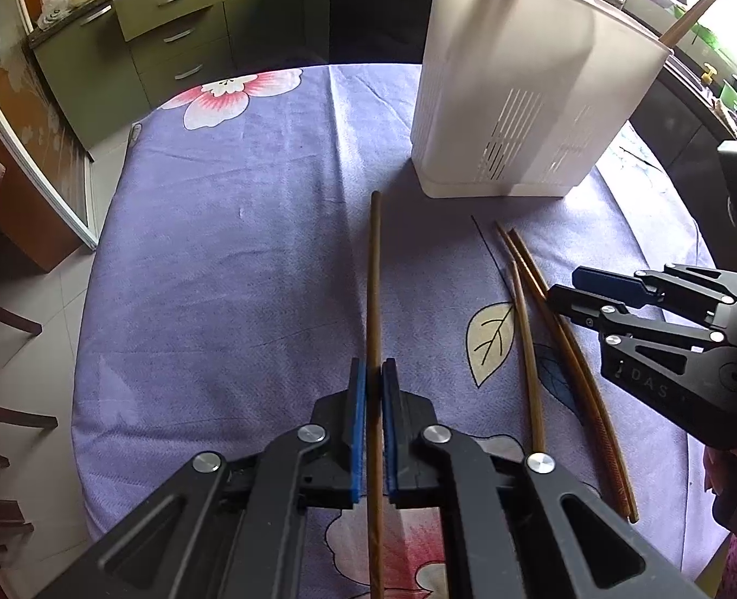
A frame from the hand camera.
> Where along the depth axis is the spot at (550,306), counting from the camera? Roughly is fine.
The spot at (550,306) sits about 19 centimeters away.
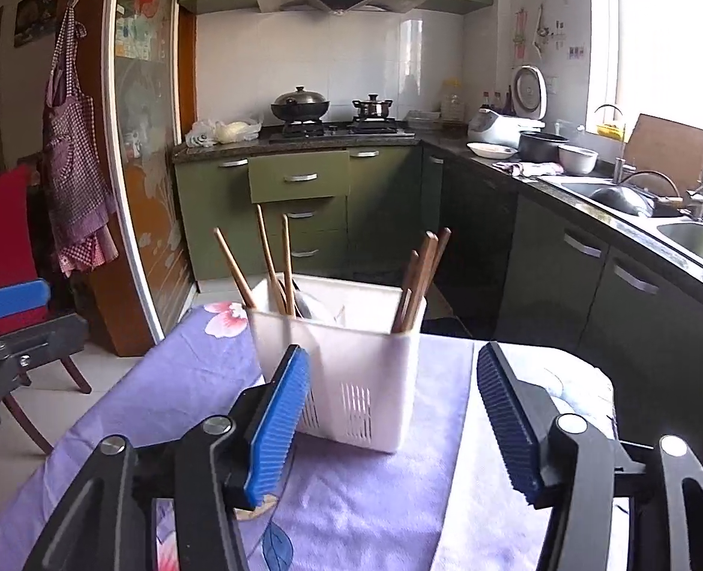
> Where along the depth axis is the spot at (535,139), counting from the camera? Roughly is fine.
The spot at (535,139) sits about 119 centimeters away.
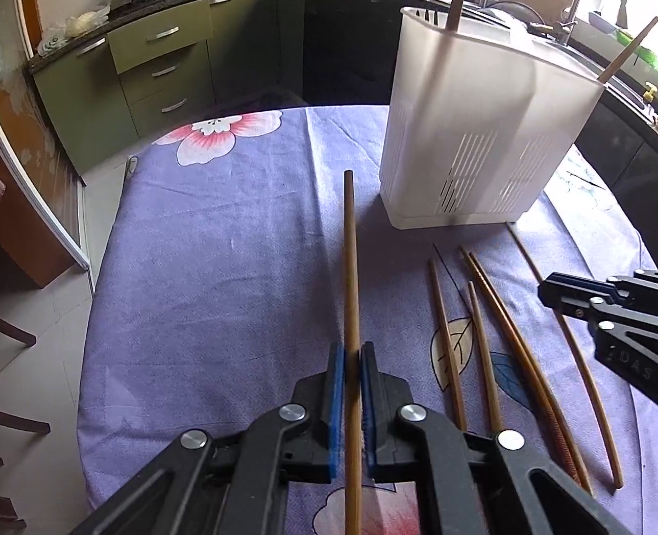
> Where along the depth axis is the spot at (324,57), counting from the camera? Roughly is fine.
The spot at (324,57) sits about 122 centimeters away.
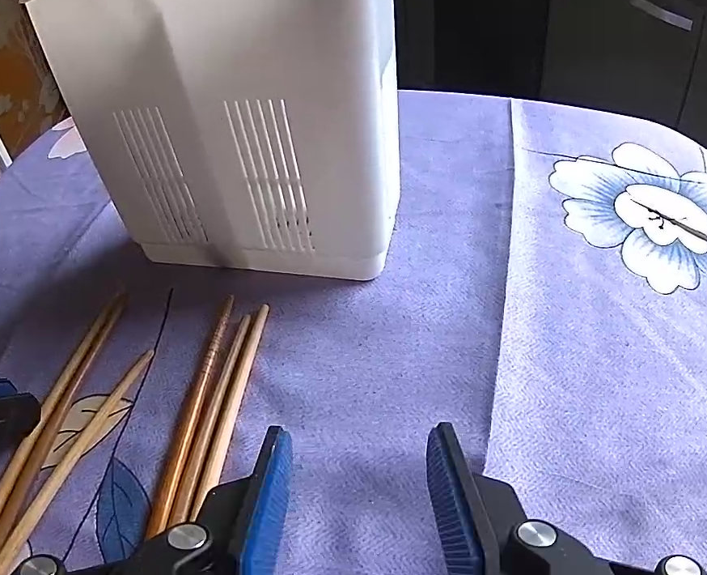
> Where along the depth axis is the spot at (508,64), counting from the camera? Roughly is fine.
The spot at (508,64) sits about 113 centimeters away.
